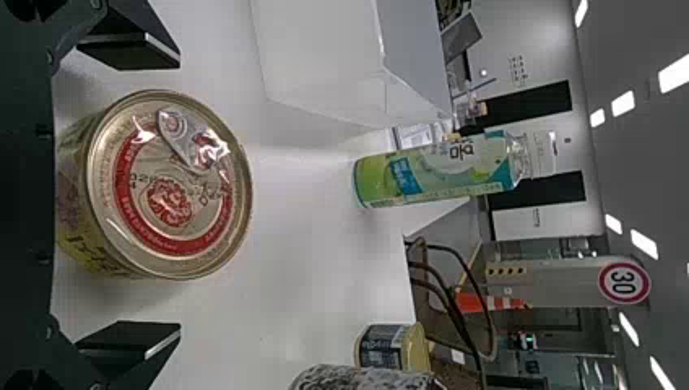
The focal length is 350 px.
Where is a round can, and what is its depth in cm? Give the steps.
Position in the image: (156, 197)
Endpoints: (154, 91), (154, 277)
Size in the image = 277 - 91 = 186 px
Physical size ~ 7.0 cm
Distance from the camera = focal length * physical size / size in the image = 350 * 7.0 / 186 = 13.2 cm
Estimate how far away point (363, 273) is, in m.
0.347
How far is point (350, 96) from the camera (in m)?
0.262
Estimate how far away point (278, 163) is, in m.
0.250
